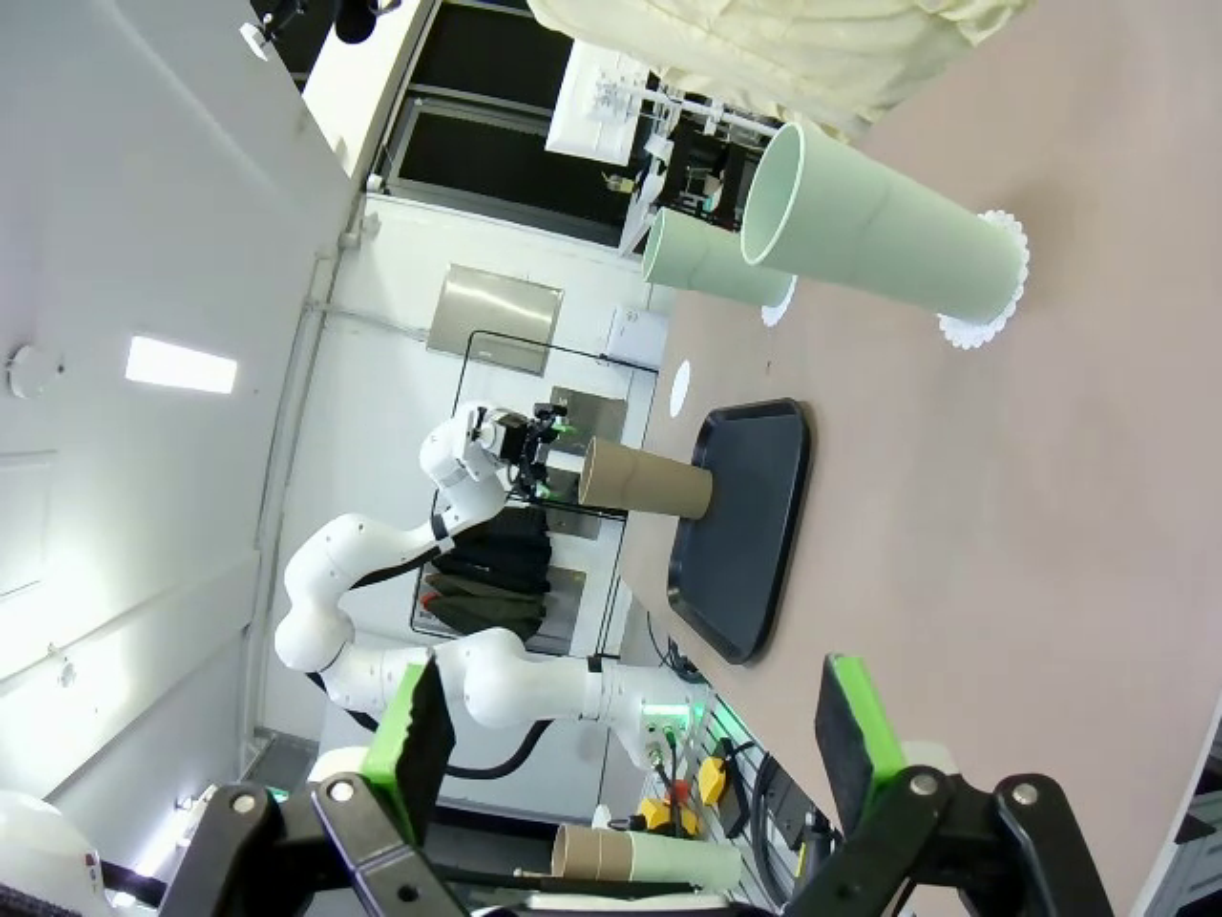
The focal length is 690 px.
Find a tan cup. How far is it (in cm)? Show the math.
Location: (621, 478)
Edges: (584, 470), (711, 495)
Size in pixels = √((711 - 584)² + (495 - 470)²) = 129 px
Real size ≈ 16.4 cm
Distance from the camera = focal length · real size / size in pixels = 690 · 16.4 / 129 = 87.7 cm
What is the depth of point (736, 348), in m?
0.89
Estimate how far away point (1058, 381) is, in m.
0.32
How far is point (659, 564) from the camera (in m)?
1.04
